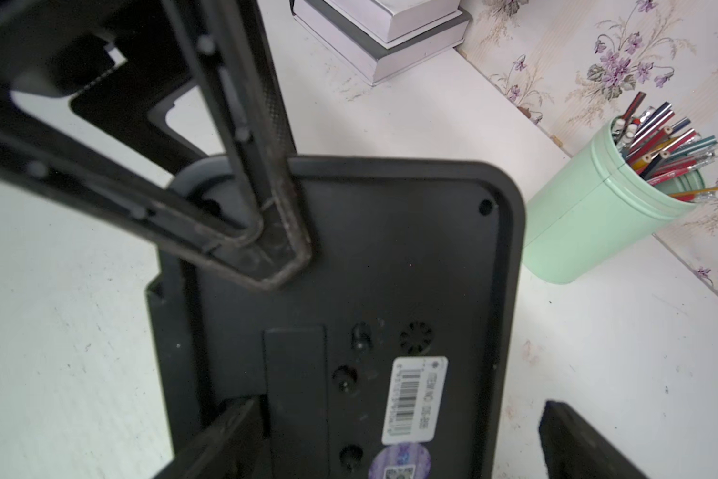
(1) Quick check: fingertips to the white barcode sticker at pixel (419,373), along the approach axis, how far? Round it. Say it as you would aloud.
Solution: one centimetre
